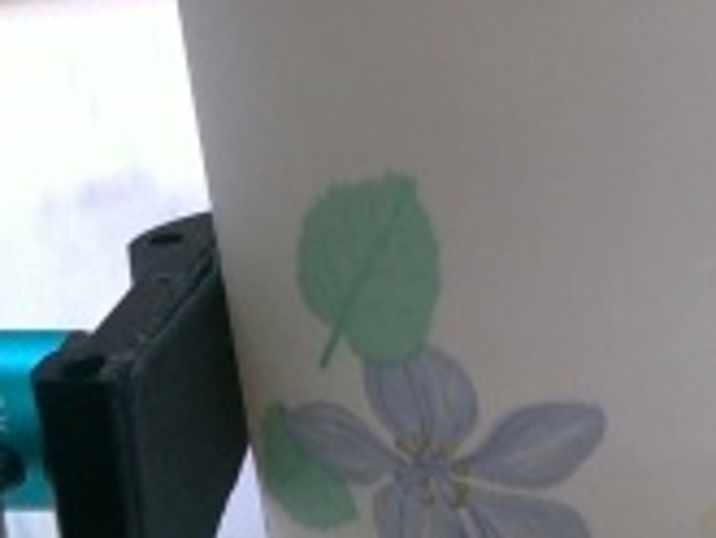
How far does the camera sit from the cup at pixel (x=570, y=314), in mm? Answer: 63 millimetres
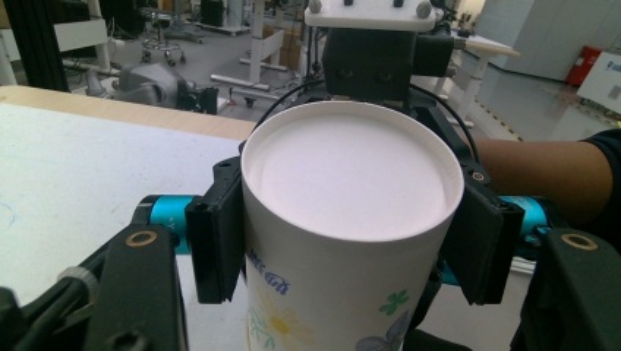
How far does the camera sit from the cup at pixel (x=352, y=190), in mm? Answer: 79 millimetres
